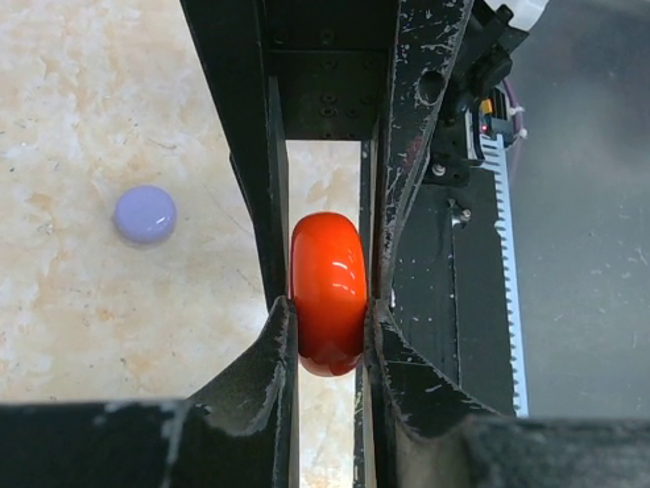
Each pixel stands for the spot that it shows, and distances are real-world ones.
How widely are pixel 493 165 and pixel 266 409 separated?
0.517 meters

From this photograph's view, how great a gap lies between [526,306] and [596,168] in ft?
0.671

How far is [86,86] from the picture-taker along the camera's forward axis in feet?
1.575

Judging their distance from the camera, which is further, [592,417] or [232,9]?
[232,9]

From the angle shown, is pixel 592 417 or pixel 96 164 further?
pixel 96 164

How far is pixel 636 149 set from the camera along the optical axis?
0.601 m

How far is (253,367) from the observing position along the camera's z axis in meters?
0.095

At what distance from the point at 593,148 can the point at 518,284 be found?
0.213 m

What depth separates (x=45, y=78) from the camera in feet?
1.556

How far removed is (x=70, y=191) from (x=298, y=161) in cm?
20.4

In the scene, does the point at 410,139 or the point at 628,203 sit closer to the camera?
the point at 410,139

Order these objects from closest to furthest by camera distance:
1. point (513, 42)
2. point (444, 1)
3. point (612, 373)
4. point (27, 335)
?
point (444, 1), point (27, 335), point (513, 42), point (612, 373)

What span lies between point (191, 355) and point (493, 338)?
0.267m

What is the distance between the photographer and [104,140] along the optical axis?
1.524 ft

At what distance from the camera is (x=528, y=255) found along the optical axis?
51.2 cm

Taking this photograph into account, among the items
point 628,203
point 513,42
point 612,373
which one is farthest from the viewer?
point 628,203

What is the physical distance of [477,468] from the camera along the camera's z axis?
38 mm

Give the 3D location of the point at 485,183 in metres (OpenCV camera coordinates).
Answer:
(0.167, -0.062, 0.531)

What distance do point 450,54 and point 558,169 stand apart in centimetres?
47.6

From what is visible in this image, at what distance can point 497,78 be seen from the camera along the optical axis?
1.464 feet

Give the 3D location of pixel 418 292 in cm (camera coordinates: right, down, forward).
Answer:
(8.7, 4.4, 47.5)

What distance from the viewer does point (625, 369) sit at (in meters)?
0.488

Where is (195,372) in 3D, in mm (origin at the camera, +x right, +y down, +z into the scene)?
(-102, 102, 408)
